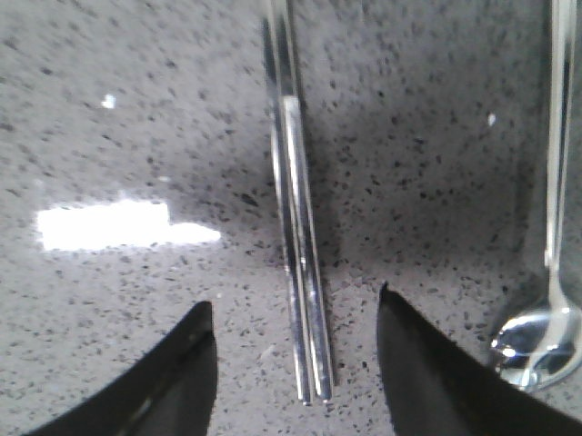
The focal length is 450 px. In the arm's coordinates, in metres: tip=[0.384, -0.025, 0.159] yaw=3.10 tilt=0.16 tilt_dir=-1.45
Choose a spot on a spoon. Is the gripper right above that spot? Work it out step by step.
Spoon: pixel (536, 349)
Going straight down, the gripper lands at: (301, 268)
Error right in the image ≈ 0.087 m
Error up in the image ≈ -0.032 m
Image right, in the arm's axes = (cos(yaw), sin(yaw)) = (cos(3.10), sin(3.10)) = (-0.999, 0.042)
Image up, in the arm's axes = (-sin(yaw), cos(yaw)) = (-0.042, -0.999)
Move = error right · image right + error up · image up = 0.087 · (-0.999, 0.042) + (-0.032) · (-0.042, -0.999) = (-0.086, 0.036) m
Target = tip + move = (0.384, -0.025) + (-0.086, 0.036) = (0.298, 0.011) m
Length of the move = √((-0.086)² + 0.036²) = 0.093 m
Lined up (within 0.02 m)? 0.093 ≥ 0.02, so no
